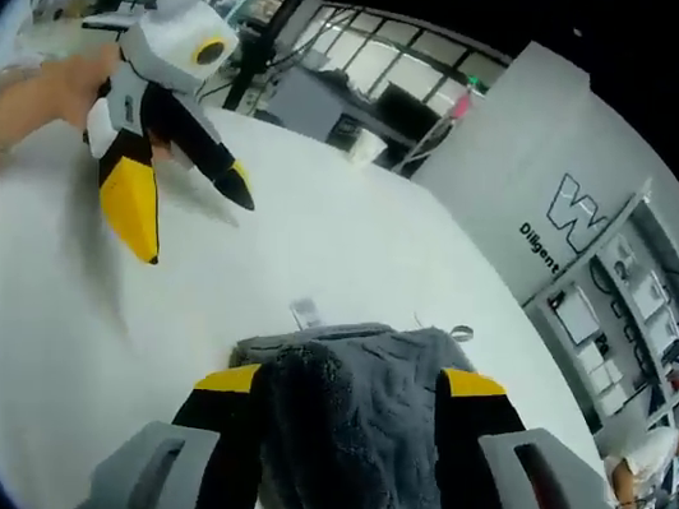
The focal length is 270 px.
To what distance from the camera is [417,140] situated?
2.505 meters

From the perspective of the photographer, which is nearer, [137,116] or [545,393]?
[137,116]

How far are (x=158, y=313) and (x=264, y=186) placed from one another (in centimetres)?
22.4

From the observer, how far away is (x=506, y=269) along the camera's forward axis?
2.164 meters

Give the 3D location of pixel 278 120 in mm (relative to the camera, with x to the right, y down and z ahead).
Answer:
(-579, -1269, 2297)

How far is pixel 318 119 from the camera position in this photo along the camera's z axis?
2014mm

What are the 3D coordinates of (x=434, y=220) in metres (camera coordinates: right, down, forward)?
(0.268, -0.096, 0.724)

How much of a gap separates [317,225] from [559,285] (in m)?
1.823

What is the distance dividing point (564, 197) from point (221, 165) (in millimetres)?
2634

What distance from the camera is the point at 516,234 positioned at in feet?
6.860

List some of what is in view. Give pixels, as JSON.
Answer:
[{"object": "towel", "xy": [347, 440]}]

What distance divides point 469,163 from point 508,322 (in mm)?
2172

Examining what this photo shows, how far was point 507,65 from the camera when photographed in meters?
2.268

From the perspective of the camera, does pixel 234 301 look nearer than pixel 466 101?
Yes

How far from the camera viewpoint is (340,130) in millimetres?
2013

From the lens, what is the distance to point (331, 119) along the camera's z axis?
6.331ft

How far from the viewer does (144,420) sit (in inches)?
3.90
